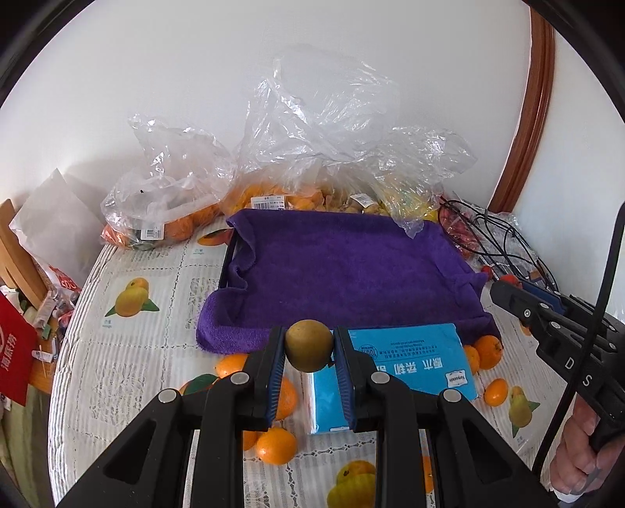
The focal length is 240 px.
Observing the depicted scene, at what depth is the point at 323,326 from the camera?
0.112 meters

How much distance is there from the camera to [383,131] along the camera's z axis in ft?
0.841

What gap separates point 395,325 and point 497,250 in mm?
297

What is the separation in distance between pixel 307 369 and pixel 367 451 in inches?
5.80

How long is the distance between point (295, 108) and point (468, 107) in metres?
0.480

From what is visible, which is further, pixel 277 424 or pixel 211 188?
pixel 211 188

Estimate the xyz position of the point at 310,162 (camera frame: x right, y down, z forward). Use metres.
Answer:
(0.003, -0.151, 0.309)

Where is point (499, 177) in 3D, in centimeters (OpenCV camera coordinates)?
(56.2, -27.6, 49.7)

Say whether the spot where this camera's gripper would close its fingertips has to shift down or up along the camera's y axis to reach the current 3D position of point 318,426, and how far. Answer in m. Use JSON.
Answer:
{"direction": "down", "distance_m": 0.075}

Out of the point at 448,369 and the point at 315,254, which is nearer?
the point at 448,369

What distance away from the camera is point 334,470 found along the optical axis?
0.158m

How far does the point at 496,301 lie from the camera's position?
13.5 centimetres

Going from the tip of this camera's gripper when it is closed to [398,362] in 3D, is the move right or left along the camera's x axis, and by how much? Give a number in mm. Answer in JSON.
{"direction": "right", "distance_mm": 74}

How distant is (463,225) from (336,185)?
0.258 m

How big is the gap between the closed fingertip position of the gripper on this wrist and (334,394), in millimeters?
65

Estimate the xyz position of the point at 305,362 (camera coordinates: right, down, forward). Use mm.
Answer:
(-1, 41, 104)

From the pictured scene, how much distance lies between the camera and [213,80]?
11.33 inches

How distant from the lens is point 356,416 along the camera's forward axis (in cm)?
6.2

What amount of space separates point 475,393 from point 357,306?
172 mm

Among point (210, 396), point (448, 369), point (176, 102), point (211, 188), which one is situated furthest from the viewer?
point (176, 102)

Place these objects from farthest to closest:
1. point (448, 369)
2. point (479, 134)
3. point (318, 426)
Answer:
1. point (479, 134)
2. point (448, 369)
3. point (318, 426)

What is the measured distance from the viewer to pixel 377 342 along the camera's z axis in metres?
0.190

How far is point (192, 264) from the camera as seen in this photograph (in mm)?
307

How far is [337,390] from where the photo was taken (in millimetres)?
161

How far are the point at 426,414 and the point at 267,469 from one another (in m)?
0.174

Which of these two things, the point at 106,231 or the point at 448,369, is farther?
the point at 106,231

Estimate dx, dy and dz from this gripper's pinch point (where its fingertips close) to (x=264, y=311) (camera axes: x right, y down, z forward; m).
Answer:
(-0.049, 0.010, 0.136)
